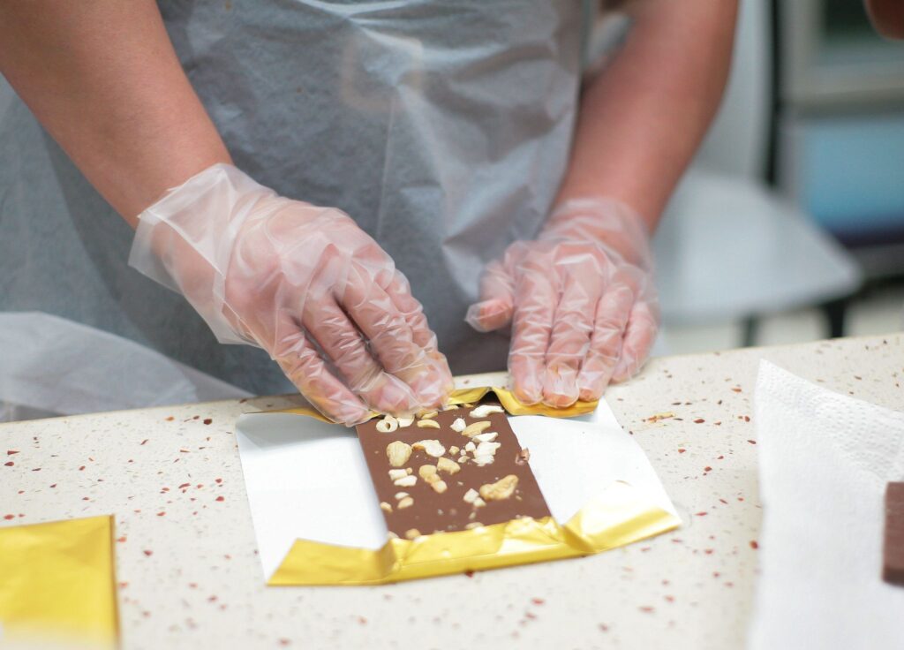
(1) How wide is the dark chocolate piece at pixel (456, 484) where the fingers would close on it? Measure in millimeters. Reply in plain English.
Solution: From the image, the width of the dark chocolate piece at pixel (456, 484) is estimated at 83 mm.
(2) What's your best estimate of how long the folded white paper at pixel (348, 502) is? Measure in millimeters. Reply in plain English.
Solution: Along its longest axis, the folded white paper at pixel (348, 502) measures 202 mm.
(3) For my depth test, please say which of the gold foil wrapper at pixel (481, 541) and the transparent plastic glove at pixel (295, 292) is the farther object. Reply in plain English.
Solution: Measured from the camera, the farther of the gold foil wrapper at pixel (481, 541) and the transparent plastic glove at pixel (295, 292) is the transparent plastic glove.
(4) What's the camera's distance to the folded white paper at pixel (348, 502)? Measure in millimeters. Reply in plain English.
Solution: The distance from the camera to the folded white paper at pixel (348, 502) is 652 mm.
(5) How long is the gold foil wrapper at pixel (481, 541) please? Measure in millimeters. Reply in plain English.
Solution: The physical length of the gold foil wrapper at pixel (481, 541) comes to roughly 195 mm.
